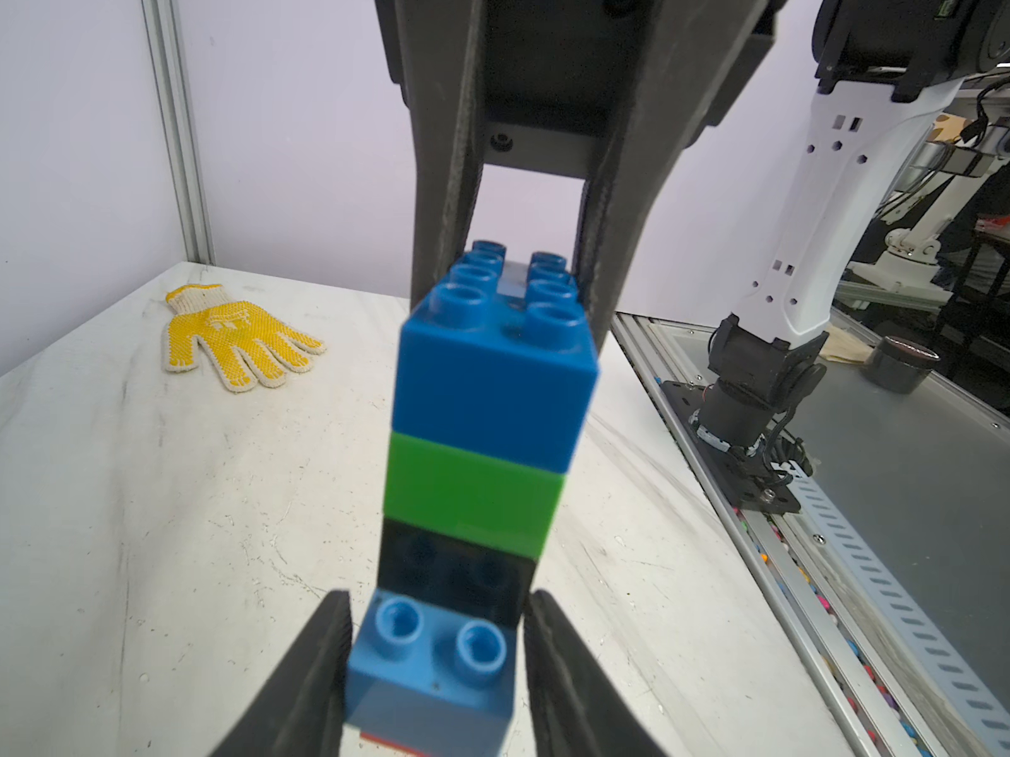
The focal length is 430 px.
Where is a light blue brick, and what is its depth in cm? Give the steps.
Pixel: (430, 658)
Edges: (349, 655), (512, 705)
Span in the image = √((512 - 349)² + (705 - 655)²) = 170 px
Physical span ≈ 3.0 cm
Distance = focal length · physical span / span in the image = 430 · 3.0 / 170 = 7.6 cm
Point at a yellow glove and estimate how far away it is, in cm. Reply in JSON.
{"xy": [237, 332], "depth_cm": 53.1}
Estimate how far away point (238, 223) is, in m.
0.730
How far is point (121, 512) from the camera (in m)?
0.321
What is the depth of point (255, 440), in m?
0.402
